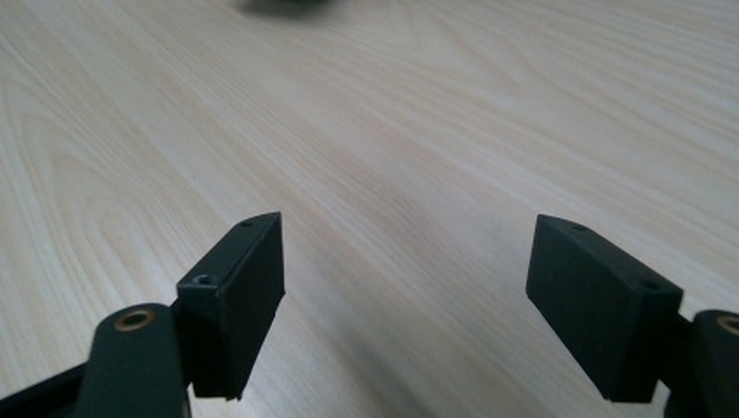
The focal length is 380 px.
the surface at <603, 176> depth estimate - 143 mm
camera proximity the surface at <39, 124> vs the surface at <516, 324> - the surface at <516, 324>
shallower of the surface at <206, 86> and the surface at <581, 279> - the surface at <581, 279>
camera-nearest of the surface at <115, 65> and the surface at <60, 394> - the surface at <60, 394>
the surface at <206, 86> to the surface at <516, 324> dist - 180 mm
